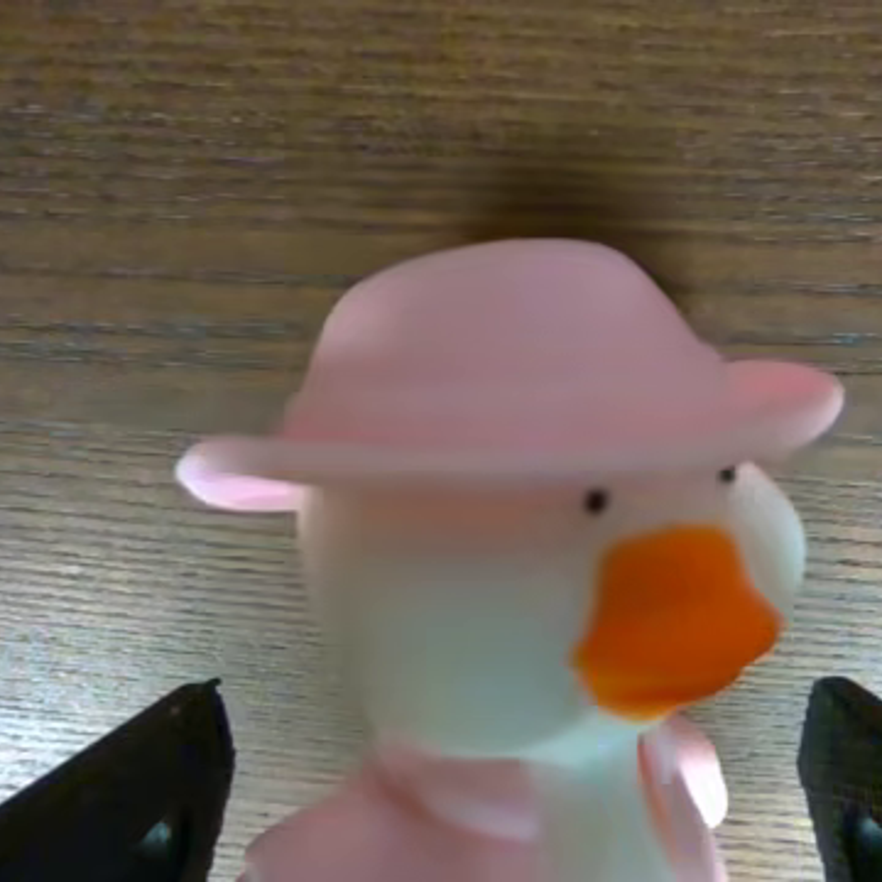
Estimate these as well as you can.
**To line the hand up with the pink-white toy, how far left or right, and how far up or down (meters)?**
0.003 m to the right; 0.033 m up.

**you need to point at the pink hat - up or down in your camera picture?**
Up.

